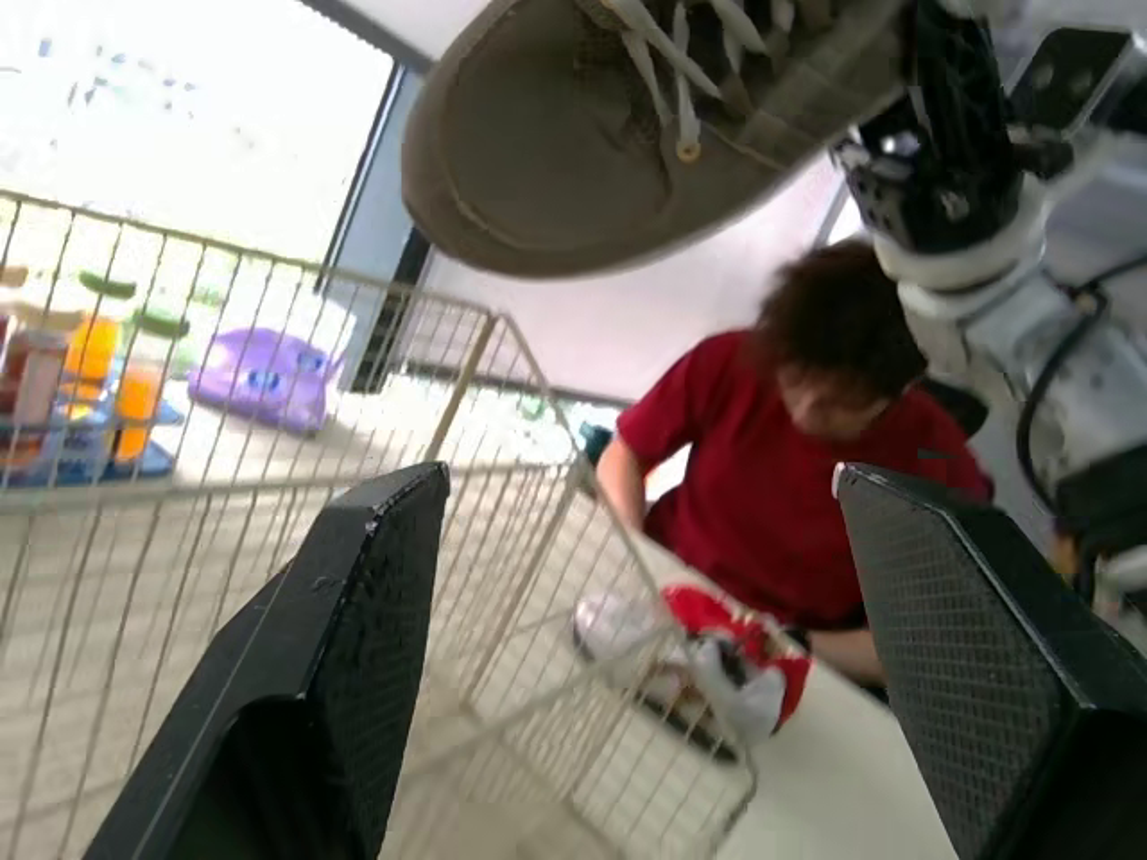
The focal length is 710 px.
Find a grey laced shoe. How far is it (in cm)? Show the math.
Location: (586, 135)
Opposite edges: (405, 138), (836, 138)
Size in pixels = 836 - 405 = 431 px
Actual size ≈ 14.2 cm
Depth = focal length * actual size / size in pixels = 710 * 14.2 / 431 = 23.4 cm
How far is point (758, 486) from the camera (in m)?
0.995
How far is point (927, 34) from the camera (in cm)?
22.4
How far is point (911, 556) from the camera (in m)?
0.082
